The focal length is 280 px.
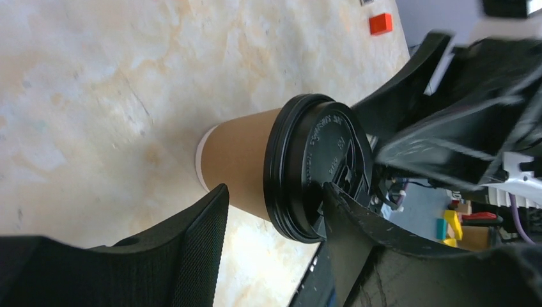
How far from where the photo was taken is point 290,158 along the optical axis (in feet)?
0.456

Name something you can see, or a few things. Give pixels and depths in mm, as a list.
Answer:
- beige marbled desk [96, 83]: 161 mm
- small brown paper cup [240, 163]: 161 mm

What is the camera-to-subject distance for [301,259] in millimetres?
301

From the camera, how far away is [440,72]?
24.1 centimetres

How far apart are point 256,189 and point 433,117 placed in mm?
124

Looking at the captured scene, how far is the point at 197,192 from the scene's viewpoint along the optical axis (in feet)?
0.685

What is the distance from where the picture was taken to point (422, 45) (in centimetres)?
24.4

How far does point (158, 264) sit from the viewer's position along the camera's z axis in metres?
0.061

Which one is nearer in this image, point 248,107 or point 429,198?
point 248,107

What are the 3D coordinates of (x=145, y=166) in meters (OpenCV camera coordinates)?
(-0.086, 0.009, 0.181)

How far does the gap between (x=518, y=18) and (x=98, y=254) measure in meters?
0.276

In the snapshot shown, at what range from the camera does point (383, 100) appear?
0.783ft

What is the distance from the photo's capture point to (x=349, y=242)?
97 millimetres

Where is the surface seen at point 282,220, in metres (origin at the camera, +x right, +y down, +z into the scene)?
(0.004, 0.034, 0.140)

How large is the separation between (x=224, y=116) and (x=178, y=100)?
4.0 cm

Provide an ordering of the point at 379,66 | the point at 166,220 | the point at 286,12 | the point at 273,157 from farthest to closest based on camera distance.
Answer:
1. the point at 379,66
2. the point at 286,12
3. the point at 273,157
4. the point at 166,220

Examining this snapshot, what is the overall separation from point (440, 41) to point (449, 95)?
0.049 meters

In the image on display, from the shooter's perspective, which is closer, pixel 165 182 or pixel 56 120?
pixel 56 120
